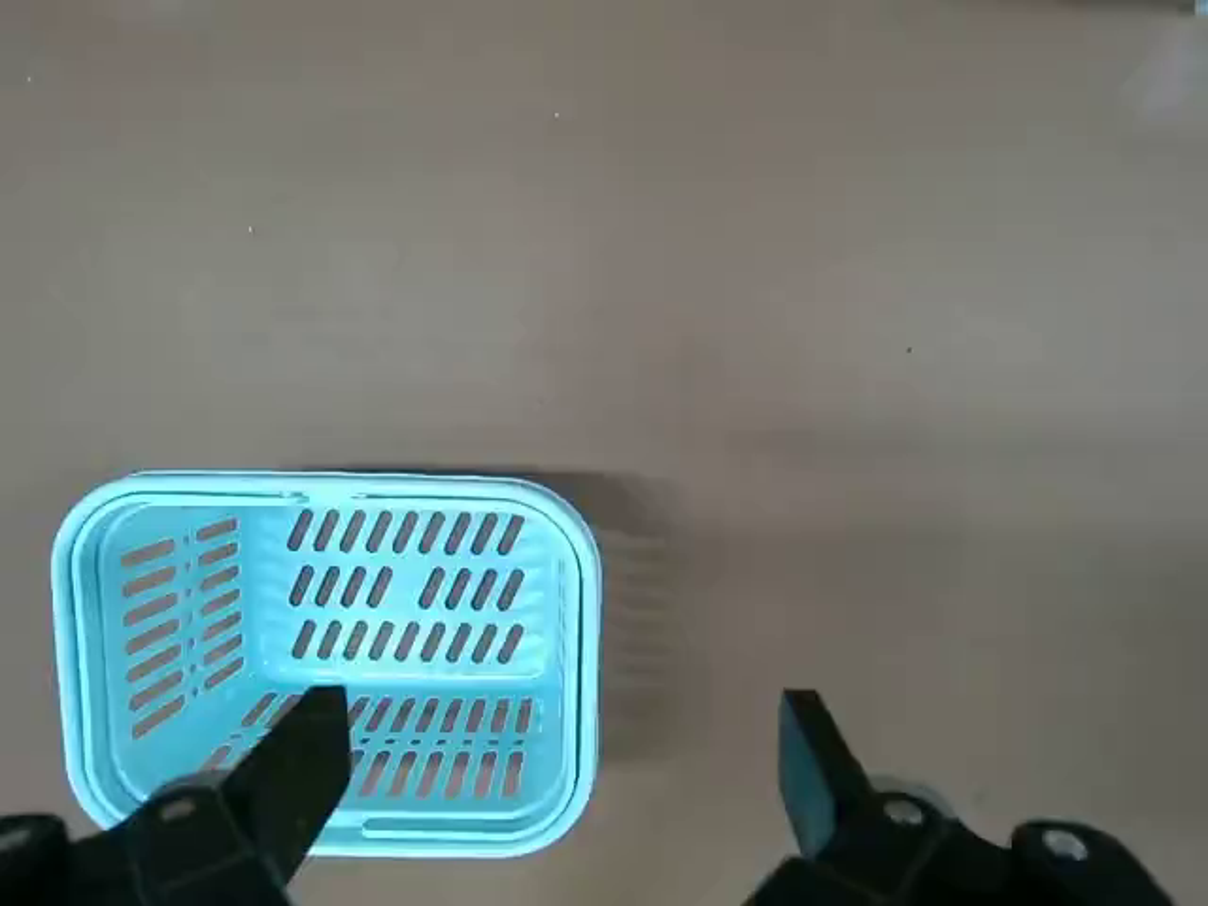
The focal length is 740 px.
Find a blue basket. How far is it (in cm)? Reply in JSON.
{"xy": [340, 652], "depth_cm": 61.9}
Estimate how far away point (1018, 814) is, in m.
0.64
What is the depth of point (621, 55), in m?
0.56
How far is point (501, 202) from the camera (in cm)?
57.4
